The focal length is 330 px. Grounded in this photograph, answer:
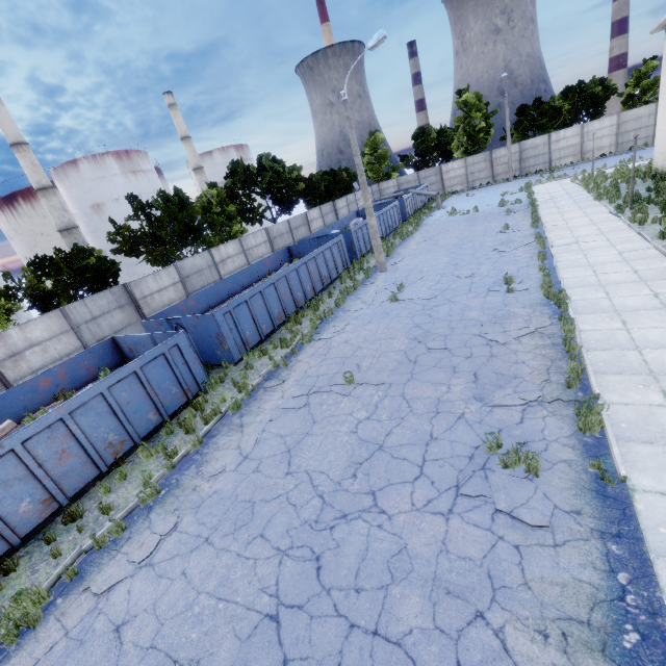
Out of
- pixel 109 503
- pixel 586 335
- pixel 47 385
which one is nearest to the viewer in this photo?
pixel 109 503

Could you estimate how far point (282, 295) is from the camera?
1545cm

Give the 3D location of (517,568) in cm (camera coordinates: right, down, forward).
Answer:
(245, 313, 442)

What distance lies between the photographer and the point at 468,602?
425 centimetres

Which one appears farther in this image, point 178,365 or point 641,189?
point 641,189

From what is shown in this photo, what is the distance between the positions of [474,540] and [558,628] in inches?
48.7

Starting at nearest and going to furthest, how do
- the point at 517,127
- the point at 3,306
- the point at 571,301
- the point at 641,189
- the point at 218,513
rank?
the point at 218,513
the point at 571,301
the point at 3,306
the point at 641,189
the point at 517,127

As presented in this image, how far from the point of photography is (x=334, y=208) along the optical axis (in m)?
34.9

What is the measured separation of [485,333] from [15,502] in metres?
12.2

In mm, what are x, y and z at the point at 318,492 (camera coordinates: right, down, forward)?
(-271, 3086, 6434)

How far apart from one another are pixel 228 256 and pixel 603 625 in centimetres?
2234

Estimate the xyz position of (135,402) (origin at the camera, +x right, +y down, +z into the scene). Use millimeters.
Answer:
(-5589, 1961, 9438)

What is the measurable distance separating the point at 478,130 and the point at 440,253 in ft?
96.0

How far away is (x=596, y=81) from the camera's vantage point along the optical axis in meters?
36.2

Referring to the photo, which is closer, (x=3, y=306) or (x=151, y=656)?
(x=151, y=656)

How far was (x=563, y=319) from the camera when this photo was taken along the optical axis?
8.66 metres

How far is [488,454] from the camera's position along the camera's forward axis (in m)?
6.14

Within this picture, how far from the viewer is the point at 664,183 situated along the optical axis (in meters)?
18.5

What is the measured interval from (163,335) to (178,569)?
299 inches

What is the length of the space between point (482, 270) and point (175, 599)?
15.1m

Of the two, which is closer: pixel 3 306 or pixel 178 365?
pixel 178 365

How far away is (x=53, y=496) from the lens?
304 inches

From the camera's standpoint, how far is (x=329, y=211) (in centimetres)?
3400
